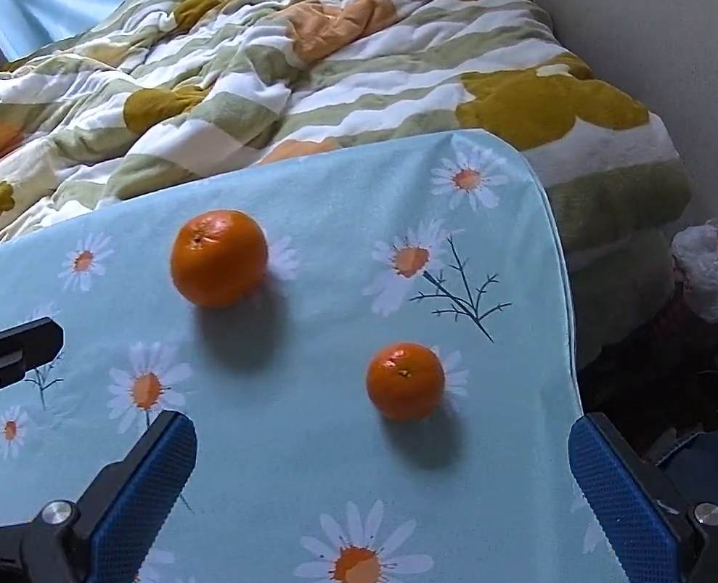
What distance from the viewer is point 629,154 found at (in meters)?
0.383

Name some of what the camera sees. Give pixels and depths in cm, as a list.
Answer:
- daisy-print table (305,486): 20.4 cm

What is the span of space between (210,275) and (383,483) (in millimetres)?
138

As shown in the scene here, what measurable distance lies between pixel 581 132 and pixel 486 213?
22.7 centimetres

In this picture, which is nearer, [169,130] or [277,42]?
[169,130]

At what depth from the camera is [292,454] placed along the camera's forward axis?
213mm

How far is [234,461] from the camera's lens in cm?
21.4

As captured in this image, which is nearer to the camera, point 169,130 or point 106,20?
point 169,130

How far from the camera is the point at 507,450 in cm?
20.0

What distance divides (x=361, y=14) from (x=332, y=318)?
2.294ft

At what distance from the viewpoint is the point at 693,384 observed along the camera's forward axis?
1.875ft

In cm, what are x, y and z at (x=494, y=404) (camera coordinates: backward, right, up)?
(-21.2, 6.8, -5.7)

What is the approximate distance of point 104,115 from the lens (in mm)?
638

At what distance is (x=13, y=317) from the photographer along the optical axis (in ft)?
0.926

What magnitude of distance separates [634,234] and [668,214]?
1.88 inches

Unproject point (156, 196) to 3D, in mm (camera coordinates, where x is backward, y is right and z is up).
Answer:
(-321, -160, 74)

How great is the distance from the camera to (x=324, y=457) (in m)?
0.211

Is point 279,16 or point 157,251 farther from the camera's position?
point 279,16
